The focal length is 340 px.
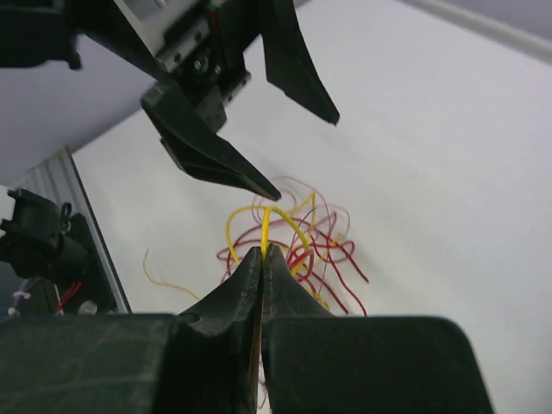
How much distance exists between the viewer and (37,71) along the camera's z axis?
1.860ft

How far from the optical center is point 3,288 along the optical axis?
20.93 inches

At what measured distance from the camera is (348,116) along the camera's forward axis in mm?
540

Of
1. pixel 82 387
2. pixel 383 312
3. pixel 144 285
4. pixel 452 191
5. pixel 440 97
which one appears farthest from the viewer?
pixel 440 97

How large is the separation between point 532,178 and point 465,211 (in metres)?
0.095

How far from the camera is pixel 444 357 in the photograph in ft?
0.102

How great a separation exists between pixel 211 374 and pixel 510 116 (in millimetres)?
558

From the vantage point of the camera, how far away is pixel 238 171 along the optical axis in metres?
0.239

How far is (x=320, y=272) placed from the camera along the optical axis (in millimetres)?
422

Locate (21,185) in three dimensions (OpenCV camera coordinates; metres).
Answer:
(-0.492, -0.045, 0.646)

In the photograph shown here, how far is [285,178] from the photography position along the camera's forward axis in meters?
0.508

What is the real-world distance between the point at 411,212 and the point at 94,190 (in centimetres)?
52.0

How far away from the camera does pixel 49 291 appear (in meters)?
0.504

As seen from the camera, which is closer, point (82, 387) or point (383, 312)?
point (82, 387)

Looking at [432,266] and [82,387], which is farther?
[432,266]

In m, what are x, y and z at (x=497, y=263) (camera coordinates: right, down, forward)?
(0.246, 0.061, 0.378)

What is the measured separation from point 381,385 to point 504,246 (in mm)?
435
